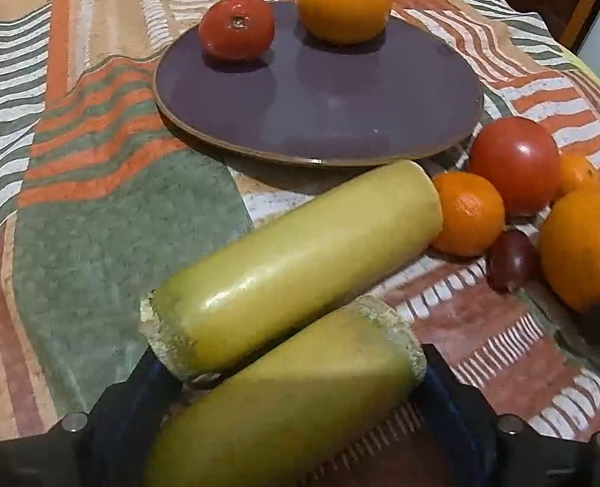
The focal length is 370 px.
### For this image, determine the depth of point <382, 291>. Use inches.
5.4 in

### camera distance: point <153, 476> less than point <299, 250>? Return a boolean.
true

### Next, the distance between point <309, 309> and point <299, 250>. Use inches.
0.7 in

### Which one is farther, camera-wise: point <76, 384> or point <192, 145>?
point <192, 145>

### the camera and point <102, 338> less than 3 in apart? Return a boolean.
false

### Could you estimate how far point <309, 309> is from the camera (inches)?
4.5 in

